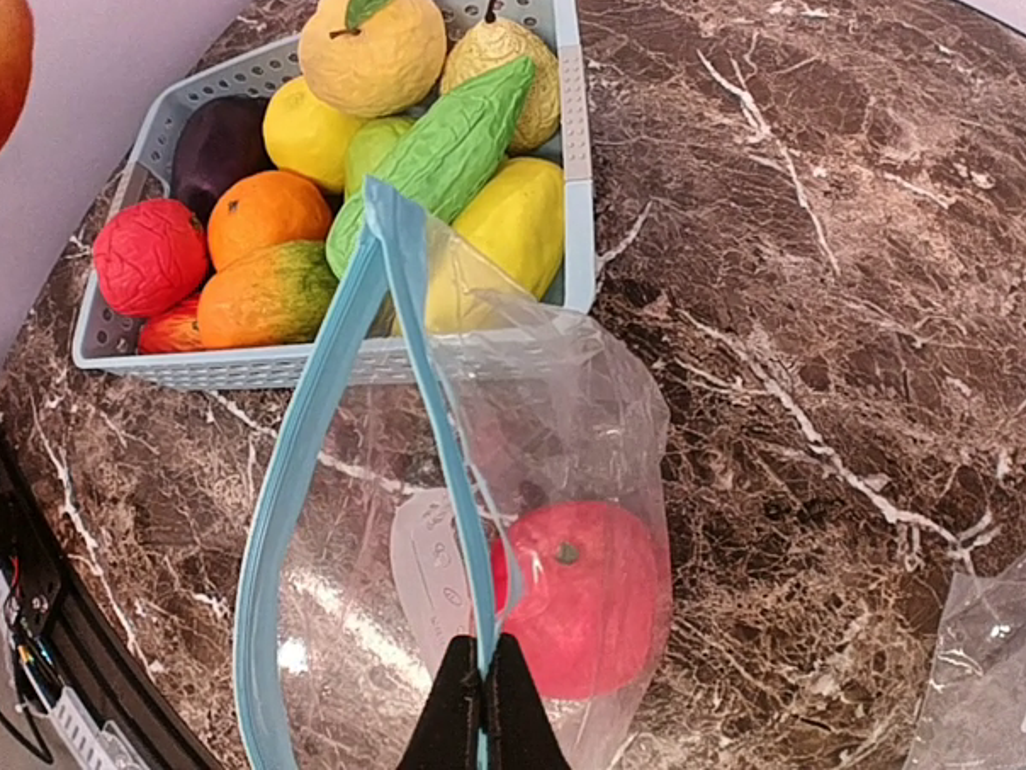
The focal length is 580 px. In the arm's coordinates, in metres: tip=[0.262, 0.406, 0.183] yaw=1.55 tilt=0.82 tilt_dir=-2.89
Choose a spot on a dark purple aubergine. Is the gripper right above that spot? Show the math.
Dark purple aubergine: pixel (219, 148)
Going straight down, the gripper lands at: (588, 594)
Offset right in the image ≈ -0.198 m
Offset up in the image ≈ 0.250 m
Image right, in the arm's axes = (cos(yaw), sin(yaw)) = (cos(1.55), sin(1.55)) = (0.021, 1.000)
Image up, in the arm's axes = (-sin(yaw), cos(yaw)) = (-1.000, 0.021)
Move = offset right × image right + offset up × image up = -0.198 × (0.021, 1.000) + 0.250 × (-1.000, 0.021) = (-0.254, -0.193) m
Target = tip + move = (0.262, 0.406) + (-0.254, -0.193) = (0.008, 0.213) m
Length of the move = √((-0.254)² + (-0.193)²) = 0.319 m
Lined up (within 0.02 m)? 0.319 ≥ 0.02, so no
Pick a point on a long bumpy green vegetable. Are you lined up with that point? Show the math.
Long bumpy green vegetable: pixel (450, 153)
Going straight down, the gripper lands at: (588, 594)
Offset right in the image ≈ -0.037 m
Offset up in the image ≈ 0.178 m
Image right, in the arm's axes = (cos(yaw), sin(yaw)) = (cos(1.55), sin(1.55)) = (0.021, 1.000)
Image up, in the arm's axes = (-sin(yaw), cos(yaw)) = (-1.000, 0.021)
Move = offset right × image right + offset up × image up = -0.037 × (0.021, 1.000) + 0.178 × (-1.000, 0.021) = (-0.179, -0.033) m
Target = tip + move = (0.262, 0.406) + (-0.179, -0.033) = (0.083, 0.373) m
Length of the move = √((-0.179)² + (-0.033)²) = 0.182 m
Lined up (within 0.02 m)? 0.182 ≥ 0.02, so no
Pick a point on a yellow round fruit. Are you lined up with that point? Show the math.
Yellow round fruit: pixel (374, 72)
Going straight down, the gripper lands at: (588, 594)
Offset right in the image ≈ -0.071 m
Offset up in the image ≈ 0.228 m
Image right, in the arm's axes = (cos(yaw), sin(yaw)) = (cos(1.55), sin(1.55)) = (0.021, 1.000)
Image up, in the arm's axes = (-sin(yaw), cos(yaw)) = (-1.000, 0.021)
Move = offset right × image right + offset up × image up = -0.071 × (0.021, 1.000) + 0.228 × (-1.000, 0.021) = (-0.229, -0.066) m
Target = tip + move = (0.262, 0.406) + (-0.229, -0.066) = (0.033, 0.340) m
Length of the move = √((-0.229)² + (-0.066)²) = 0.238 m
Lined up (within 0.02 m)? 0.238 ≥ 0.02, so no
